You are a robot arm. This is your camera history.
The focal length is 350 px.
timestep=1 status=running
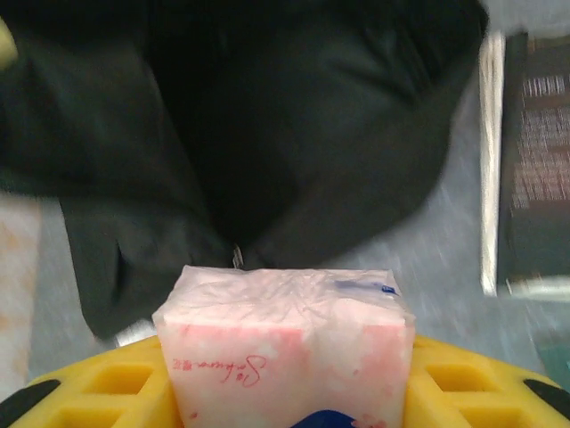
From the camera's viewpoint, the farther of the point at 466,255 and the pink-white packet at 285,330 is the point at 466,255.
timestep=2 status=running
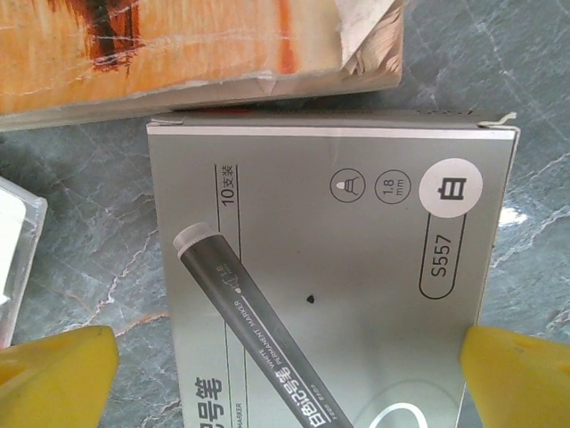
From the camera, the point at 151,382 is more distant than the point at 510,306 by 3.3 cm.
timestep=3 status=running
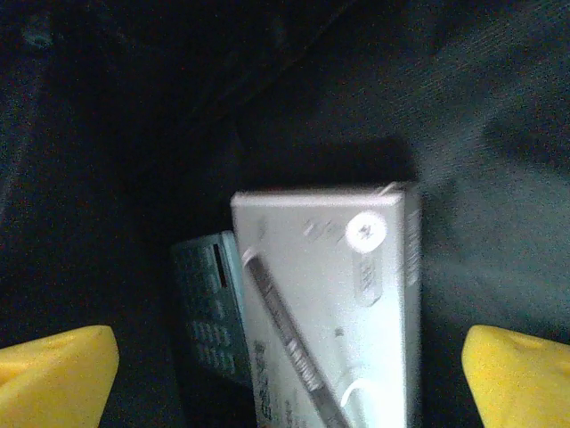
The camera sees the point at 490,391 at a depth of 8.3 cm.
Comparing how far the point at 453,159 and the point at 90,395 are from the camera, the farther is the point at 453,159.
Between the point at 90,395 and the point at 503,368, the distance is 9.7 cm.
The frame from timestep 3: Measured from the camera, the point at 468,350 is 9.2 cm away.
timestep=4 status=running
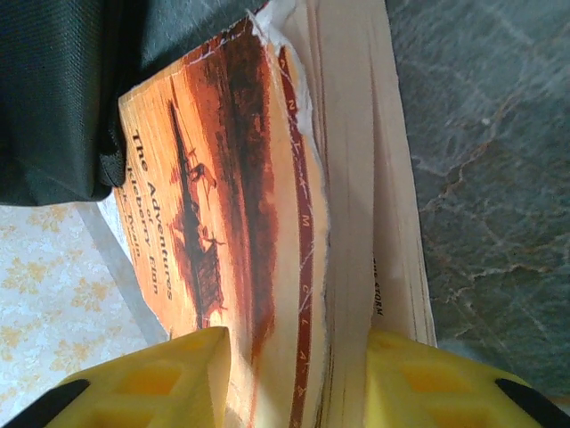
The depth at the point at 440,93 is 6.6 cm.
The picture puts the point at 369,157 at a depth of 6.9 cm.
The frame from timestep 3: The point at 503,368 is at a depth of 7.8 cm.
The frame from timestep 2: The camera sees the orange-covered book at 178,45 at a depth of 8.0 cm.
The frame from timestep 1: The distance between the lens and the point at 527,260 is 26.6 cm.
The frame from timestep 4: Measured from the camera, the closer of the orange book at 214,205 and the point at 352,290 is the point at 352,290.
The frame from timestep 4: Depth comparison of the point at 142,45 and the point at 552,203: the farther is the point at 142,45.
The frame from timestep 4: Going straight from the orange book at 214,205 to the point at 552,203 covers 7.9 cm.
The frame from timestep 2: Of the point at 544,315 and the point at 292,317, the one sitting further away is the point at 544,315.
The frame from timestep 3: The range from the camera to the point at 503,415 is 7.8 cm.
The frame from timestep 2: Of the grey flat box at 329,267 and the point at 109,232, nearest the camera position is the grey flat box at 329,267.
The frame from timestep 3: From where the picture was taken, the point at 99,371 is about 8.6 cm away.
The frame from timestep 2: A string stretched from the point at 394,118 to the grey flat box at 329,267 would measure 3.9 cm.
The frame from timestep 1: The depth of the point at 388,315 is 6.1 cm.
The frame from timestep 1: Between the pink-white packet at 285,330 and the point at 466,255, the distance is 27.7 cm.
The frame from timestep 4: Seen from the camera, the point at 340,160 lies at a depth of 6.7 cm.
